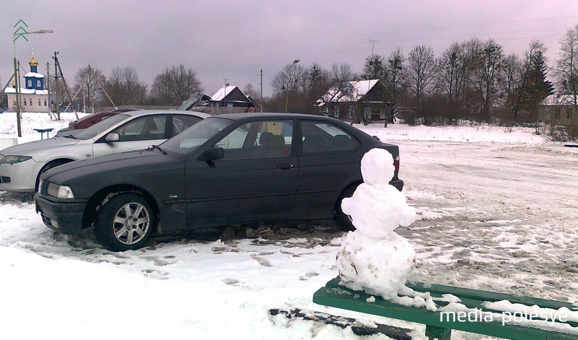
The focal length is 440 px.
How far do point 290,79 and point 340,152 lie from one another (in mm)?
71623

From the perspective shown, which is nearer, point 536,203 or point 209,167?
point 209,167

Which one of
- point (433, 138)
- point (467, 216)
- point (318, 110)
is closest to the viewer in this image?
point (467, 216)

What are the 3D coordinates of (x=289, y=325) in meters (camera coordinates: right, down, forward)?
(0.00, 1.16, 3.30)

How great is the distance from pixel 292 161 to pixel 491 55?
6265 centimetres

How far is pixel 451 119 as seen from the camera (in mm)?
50750

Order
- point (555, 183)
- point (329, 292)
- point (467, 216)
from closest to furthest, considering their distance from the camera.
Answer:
point (329, 292)
point (467, 216)
point (555, 183)

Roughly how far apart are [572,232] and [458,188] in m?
3.73

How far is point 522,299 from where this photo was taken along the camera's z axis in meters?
2.95

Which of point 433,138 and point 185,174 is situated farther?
point 433,138

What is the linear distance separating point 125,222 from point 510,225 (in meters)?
5.68

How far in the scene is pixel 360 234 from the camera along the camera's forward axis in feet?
9.80

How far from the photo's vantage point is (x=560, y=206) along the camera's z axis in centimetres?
857

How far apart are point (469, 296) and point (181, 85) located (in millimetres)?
80113

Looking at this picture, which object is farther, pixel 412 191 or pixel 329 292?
pixel 412 191

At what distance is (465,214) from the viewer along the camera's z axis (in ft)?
25.1

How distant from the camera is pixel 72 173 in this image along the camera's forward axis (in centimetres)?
527

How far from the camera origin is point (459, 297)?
115 inches

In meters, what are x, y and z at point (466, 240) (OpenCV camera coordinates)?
(2.43, 0.96, 6.09)

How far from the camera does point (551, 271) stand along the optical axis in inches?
194

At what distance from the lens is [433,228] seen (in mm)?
6699

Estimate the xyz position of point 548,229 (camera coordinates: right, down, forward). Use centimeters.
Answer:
(396, 91, 677)

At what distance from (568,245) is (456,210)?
7.18 ft
